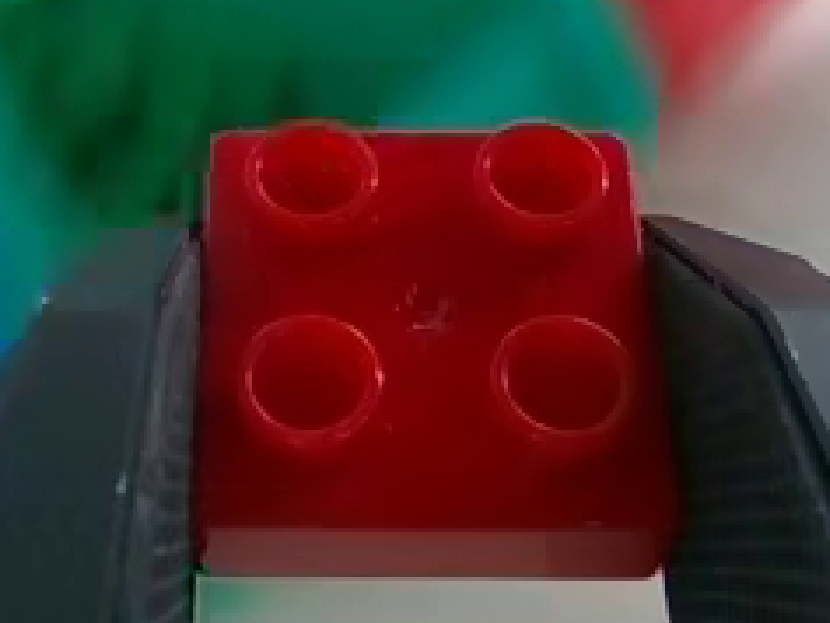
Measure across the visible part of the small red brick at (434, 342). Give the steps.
True size ≈ 3.3 cm
Endpoints: (434, 131), (434, 575)
Size in the image = 575 − 131 = 444 px
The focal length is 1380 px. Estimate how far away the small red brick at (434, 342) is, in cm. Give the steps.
Distance = focal length × true size / size in the image = 1380 × 3.3 / 444 = 10.3 cm
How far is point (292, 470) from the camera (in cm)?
9.3
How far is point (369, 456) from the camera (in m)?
0.093
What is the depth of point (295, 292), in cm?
10.0
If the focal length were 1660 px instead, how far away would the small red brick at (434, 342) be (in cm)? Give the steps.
Distance = focal length × true size / size in the image = 1660 × 3.3 / 444 = 12.3 cm
